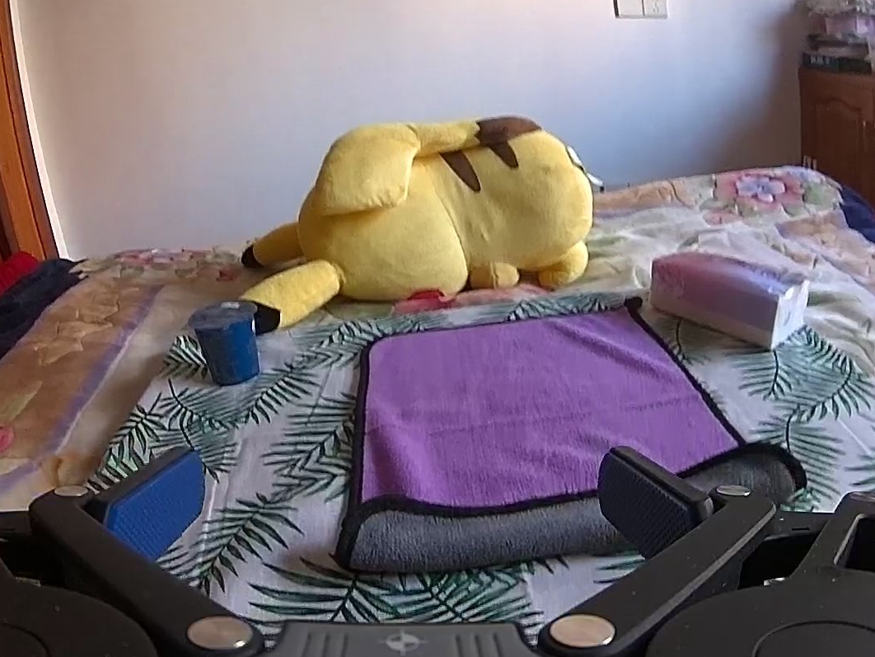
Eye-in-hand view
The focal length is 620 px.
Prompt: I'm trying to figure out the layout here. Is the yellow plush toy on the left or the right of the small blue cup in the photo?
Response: right

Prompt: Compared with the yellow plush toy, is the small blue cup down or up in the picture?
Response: down

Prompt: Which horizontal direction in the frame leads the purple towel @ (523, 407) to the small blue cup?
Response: left

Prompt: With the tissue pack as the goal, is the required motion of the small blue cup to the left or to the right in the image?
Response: right

